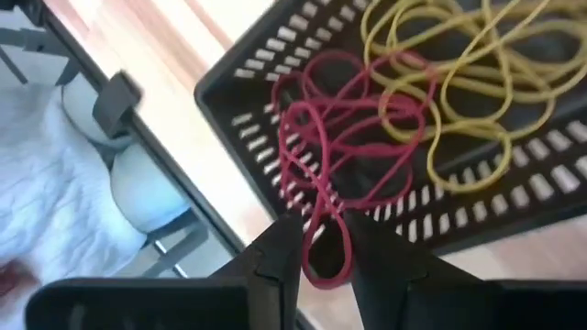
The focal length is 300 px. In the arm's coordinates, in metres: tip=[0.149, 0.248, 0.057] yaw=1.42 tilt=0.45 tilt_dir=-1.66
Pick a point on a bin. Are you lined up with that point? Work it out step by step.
Bin: pixel (541, 196)
Where the gripper would land: (367, 160)
Gap right in the picture ≈ 0.068 m
Gap up in the picture ≈ 0.011 m, after correcting for the viewing angle (in raw pixels, the point is below the landing spot)
Picture right, in the arm's axes = (cos(yaw), sin(yaw)) = (cos(1.42), sin(1.42)) = (0.150, 0.989)
Picture up, in the arm's axes = (-sin(yaw), cos(yaw)) = (-0.989, 0.150)
Move = gap right * picture right + gap up * picture up = 0.068 * (0.150, 0.989) + 0.011 * (-0.989, 0.150) = (-0.001, 0.069) m
Goal = tip + move = (0.149, 0.248) + (-0.001, 0.069) = (0.148, 0.317) m
Distance to move = sqrt((-0.001)^2 + 0.069^2) = 0.069 m
Lined up (within 0.02 m)? 0.069 >= 0.02, so no
